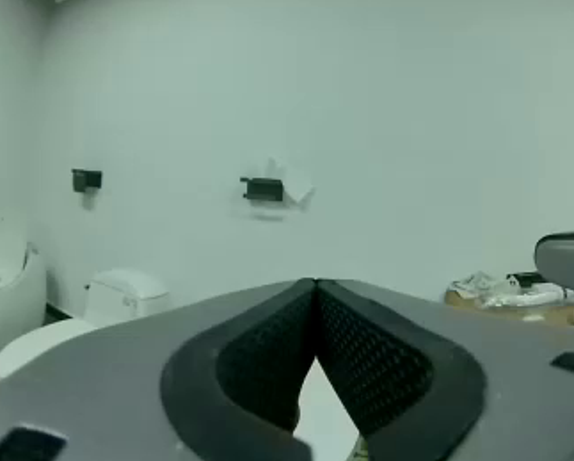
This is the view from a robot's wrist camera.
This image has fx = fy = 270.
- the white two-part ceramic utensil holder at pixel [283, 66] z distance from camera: No white two-part ceramic utensil holder visible.
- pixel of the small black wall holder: [263, 189]
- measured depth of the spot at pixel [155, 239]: 4.5 feet.
